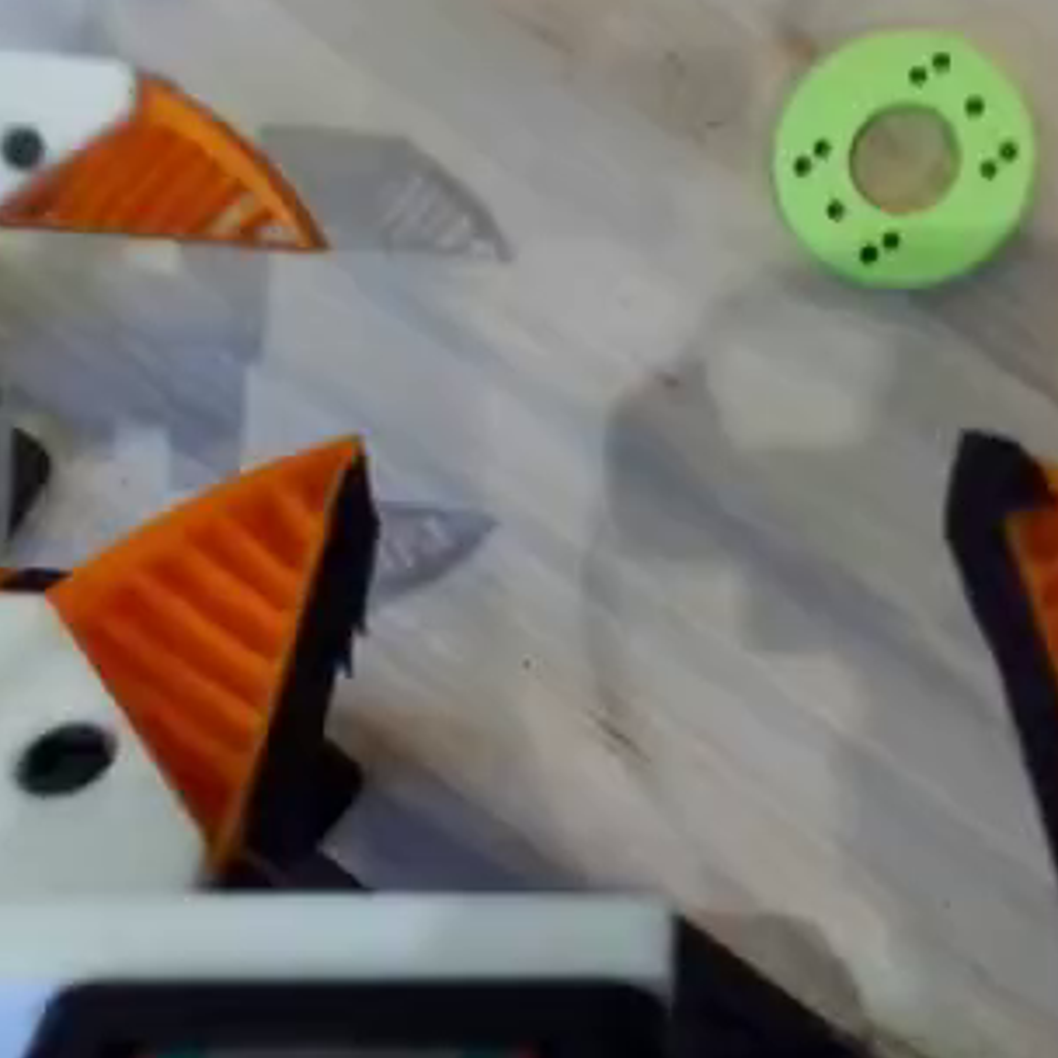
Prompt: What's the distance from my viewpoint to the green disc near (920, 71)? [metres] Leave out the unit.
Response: 0.432

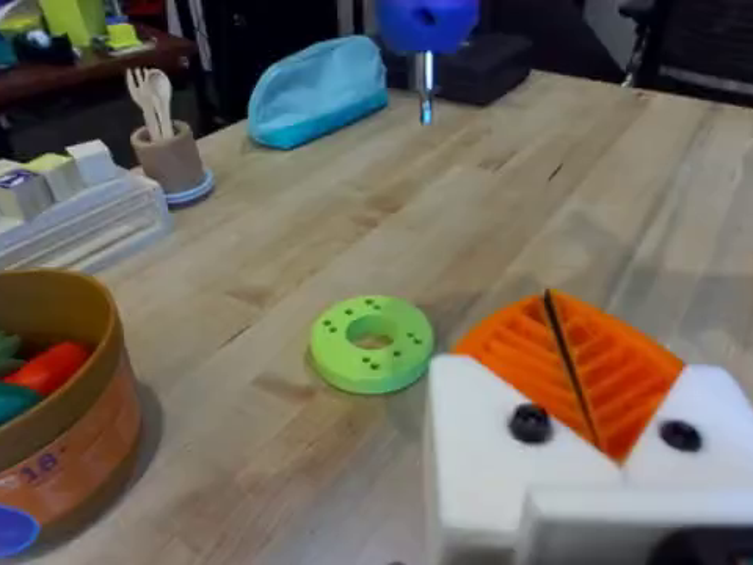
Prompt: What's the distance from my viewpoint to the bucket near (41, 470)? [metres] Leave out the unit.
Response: 0.269

